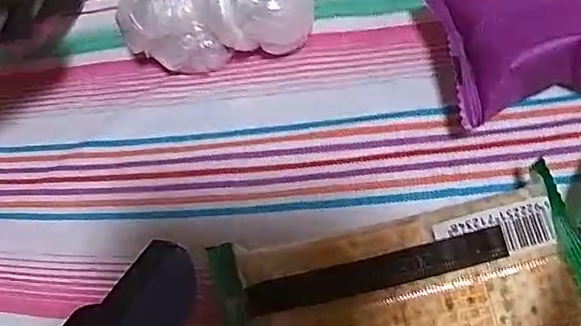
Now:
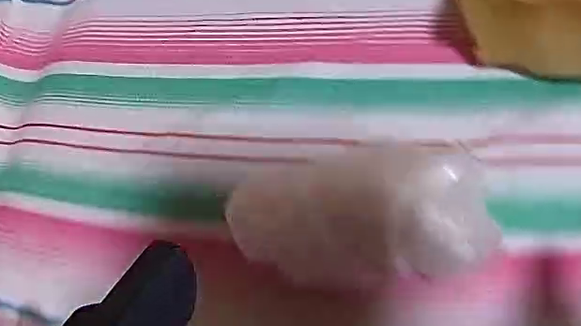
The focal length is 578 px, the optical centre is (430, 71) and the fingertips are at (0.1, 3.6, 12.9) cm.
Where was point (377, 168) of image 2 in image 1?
out of view
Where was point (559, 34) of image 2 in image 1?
out of view
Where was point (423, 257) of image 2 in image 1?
[251, 23]
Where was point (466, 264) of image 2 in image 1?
[286, 31]
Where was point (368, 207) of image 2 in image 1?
out of view
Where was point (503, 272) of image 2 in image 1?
[320, 48]
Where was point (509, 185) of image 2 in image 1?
out of view
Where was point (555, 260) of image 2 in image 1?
[362, 36]
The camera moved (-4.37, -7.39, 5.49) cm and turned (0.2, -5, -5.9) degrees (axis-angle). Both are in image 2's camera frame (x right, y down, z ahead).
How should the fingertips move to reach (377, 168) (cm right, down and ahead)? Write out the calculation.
Same point in image 1: out of view, so can't triangulate
Estimated depth ≈ 15.4 cm
Right of the camera = (x − centre x) × depth ÷ focal length = (377 − 430) × 15.4 ÷ 578 = -1.4 cm
Down from the camera = (y − centre y) × depth ÷ focal length = (168 − 71) × 15.4 ÷ 578 = 2.6 cm
Offset = (right, down, depth) − fingertips = (-1.4, 2.6, 15.4) − (0.1, 3.6, 12.9) = (-1.5, -1.0, 2.5) cm
Would the fingertips close on that exact spot? no
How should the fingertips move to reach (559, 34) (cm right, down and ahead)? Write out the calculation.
Same point in image 1: out of view, so can't triangulate
Estimated depth ≈ 18.1 cm
Right of the camera = (x − centre x) × depth ÷ focal length = (559 − 430) × 18.1 ÷ 578 = 4.0 cm
Down from the camera = (y − centre y) × depth ÷ focal length = (34 − 71) × 18.1 ÷ 578 = -1.2 cm
Offset = (right, down, depth) − fingertips = (4.0, -1.2, 18.1) − (0.1, 3.6, 12.9) = (3.9, -4.8, 5.2) cm
Would the fingertips close on that exact spot? no
